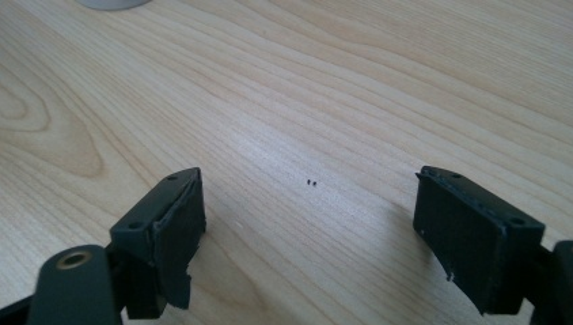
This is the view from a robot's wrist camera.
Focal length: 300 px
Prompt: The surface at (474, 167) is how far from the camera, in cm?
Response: 11 cm

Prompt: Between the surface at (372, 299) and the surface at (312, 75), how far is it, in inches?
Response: 4 in

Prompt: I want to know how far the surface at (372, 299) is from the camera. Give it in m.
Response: 0.09 m

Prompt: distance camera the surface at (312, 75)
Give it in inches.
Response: 5 in

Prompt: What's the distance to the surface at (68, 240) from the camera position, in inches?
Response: 4 in

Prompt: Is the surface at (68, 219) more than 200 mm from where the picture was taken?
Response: no

